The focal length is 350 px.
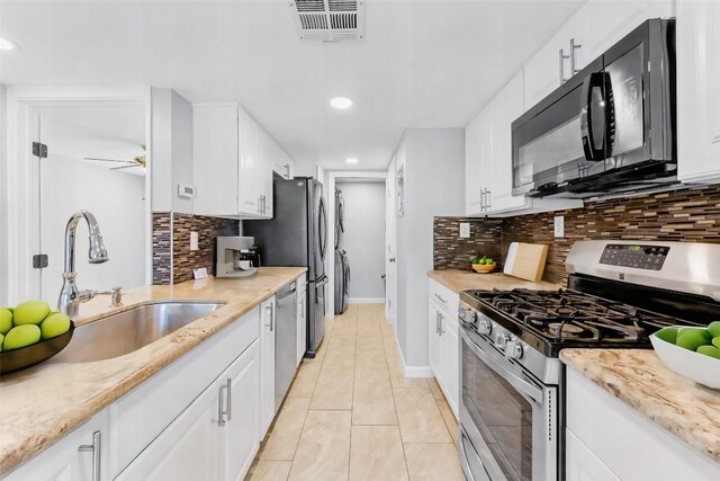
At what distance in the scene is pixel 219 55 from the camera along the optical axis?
1.83 metres

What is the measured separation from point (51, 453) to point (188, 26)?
1.67m

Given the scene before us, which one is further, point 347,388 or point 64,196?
point 64,196

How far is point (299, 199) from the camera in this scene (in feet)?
11.0

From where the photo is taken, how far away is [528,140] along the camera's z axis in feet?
5.48

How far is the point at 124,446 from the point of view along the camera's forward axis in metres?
0.81

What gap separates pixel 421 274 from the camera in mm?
2996

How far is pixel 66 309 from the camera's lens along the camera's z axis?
4.53 ft

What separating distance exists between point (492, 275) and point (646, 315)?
1.47 metres

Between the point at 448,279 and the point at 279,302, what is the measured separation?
3.80 ft

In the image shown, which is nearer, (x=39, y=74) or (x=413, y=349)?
(x=39, y=74)

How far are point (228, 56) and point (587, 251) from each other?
209cm

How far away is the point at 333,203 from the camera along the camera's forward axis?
5.03m

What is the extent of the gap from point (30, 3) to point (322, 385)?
8.97ft

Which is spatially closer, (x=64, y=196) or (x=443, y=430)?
(x=443, y=430)

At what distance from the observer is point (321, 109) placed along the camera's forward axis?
2611 mm

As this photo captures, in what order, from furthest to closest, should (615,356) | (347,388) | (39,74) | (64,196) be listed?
(64,196) > (347,388) > (39,74) > (615,356)

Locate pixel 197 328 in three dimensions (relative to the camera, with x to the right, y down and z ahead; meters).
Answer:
(-0.57, 0.31, 1.22)

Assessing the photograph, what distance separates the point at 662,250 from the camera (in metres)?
1.29

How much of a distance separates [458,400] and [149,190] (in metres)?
2.28

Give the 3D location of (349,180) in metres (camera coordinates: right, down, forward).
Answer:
(-0.18, -1.02, 5.95)

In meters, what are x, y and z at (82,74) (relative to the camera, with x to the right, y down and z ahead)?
(-1.64, -0.98, 2.05)

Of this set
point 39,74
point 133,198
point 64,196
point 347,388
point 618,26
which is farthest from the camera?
point 133,198
